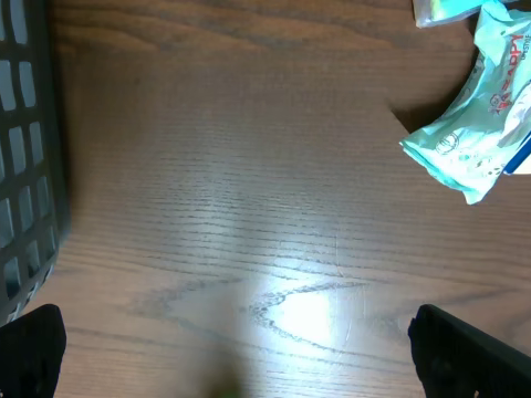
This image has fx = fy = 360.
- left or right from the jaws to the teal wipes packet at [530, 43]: Right
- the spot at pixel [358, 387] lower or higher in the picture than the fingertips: Lower
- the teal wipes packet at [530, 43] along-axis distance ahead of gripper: 14 centimetres
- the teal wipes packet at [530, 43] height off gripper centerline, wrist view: 6 centimetres up
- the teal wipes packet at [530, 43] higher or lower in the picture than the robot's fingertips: Higher
